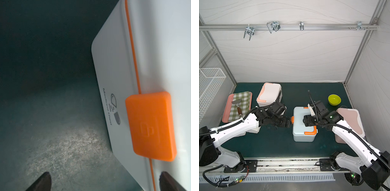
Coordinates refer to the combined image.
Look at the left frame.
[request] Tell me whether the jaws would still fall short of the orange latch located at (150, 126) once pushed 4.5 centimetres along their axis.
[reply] Nope.
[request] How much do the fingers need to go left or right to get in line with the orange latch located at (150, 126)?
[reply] 0.035 metres to the right.
